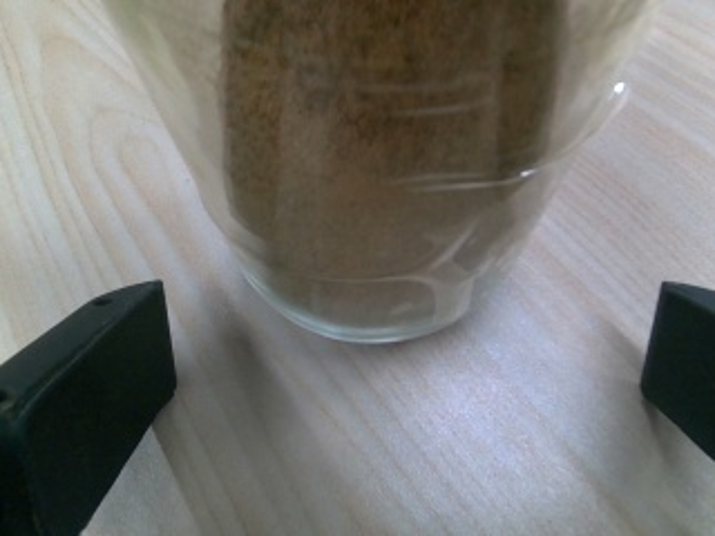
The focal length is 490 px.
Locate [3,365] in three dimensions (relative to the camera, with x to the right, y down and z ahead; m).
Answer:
(-0.045, 0.012, 0.062)

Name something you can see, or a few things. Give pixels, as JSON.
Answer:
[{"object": "brown-filled jar", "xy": [383, 168]}]

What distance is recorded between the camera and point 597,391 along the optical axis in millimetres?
110

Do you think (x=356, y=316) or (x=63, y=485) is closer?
(x=63, y=485)

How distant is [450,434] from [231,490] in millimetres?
47

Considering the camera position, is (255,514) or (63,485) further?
(255,514)

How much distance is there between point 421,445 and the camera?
0.104m

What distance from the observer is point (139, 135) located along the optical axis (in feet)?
0.479

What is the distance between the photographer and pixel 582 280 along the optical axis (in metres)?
0.123

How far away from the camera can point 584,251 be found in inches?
5.00

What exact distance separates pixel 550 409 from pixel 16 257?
0.137m

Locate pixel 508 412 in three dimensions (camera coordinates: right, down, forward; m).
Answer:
(0.034, 0.032, 0.108)

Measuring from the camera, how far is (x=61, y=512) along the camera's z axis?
0.061 metres

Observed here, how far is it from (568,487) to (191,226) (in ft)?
0.360

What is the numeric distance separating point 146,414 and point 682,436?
11.0cm

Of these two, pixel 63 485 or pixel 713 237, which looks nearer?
pixel 63 485

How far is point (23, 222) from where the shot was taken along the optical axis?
0.131 m

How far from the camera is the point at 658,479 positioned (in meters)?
0.101
